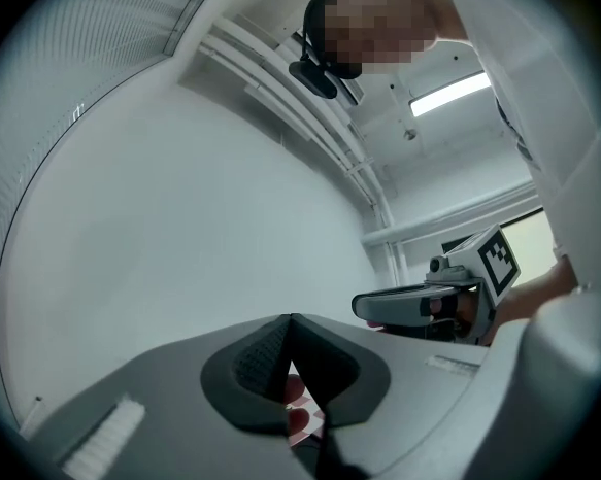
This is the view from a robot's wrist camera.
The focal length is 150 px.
> Tell which is farther away: point (254, 106) or point (352, 229).
From the camera's viewpoint, the farther of point (254, 106) and point (352, 229) is point (352, 229).
> Tell which is farther away: point (295, 186) or point (362, 146).
From the camera's viewpoint, the farther of point (295, 186) and point (362, 146) is point (362, 146).
> Tell which is farther away: point (381, 148) or point (234, 156).
From the camera's viewpoint, the farther of point (381, 148) and point (234, 156) is point (381, 148).
